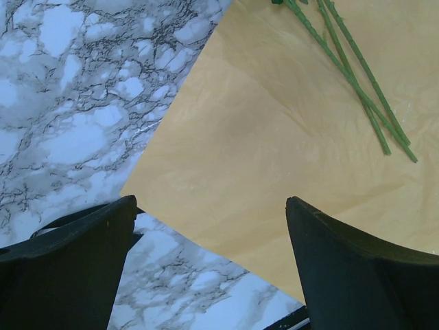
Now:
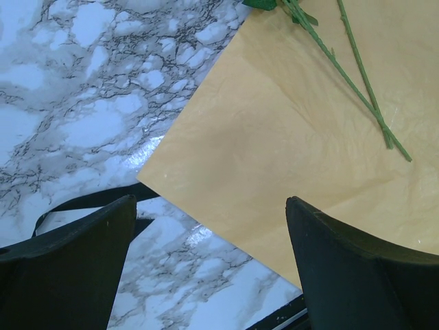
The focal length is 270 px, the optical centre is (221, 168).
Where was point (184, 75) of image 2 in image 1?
[165, 81]
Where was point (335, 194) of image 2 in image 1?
[338, 204]
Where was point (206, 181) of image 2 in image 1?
[196, 194]
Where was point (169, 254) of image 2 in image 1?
[163, 267]
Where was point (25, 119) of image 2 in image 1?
[5, 137]
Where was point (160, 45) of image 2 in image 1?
[136, 48]
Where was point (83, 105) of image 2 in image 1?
[61, 120]
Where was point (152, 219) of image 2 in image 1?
[142, 234]
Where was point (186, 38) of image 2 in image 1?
[165, 39]
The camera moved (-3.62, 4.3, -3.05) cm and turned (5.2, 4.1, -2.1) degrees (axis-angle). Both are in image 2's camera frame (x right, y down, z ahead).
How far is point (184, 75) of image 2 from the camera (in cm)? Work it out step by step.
Match in image 1: (165, 81)
Lens distortion: small
With the camera's turn undone = (165, 81) rotated by (-5.2, -4.1, 2.1) degrees = (149, 104)
Disparity in x = 149 - 184 = -35 px
Pixels from centre = 149 - 221 = -72 px
Depth = (focal length · move right - pixels from centre · move ahead) / disparity = (270 · (-3.62) - (-72) · (-3.05)) / (-35) = (-977.4 - 219.6) / (-35) = -1197 / (-35) = 34.2 cm
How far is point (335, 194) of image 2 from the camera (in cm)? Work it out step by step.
Match in image 1: (338, 204)
Lens distortion: small
With the camera's turn undone = (338, 204) rotated by (-5.2, -4.1, 2.1) degrees = (316, 232)
Disparity in y = 232 - 194 = 38 px
Pixels from centre = 232 - 168 = 64 px
Depth = (focal length · move down - pixels from centre · move ahead) / disparity = (270 · 4.3 - 64 · (-3.05)) / 38 = (1161 - (-195.2)) / 38 = 1356.2 / 38 = 35.7 cm
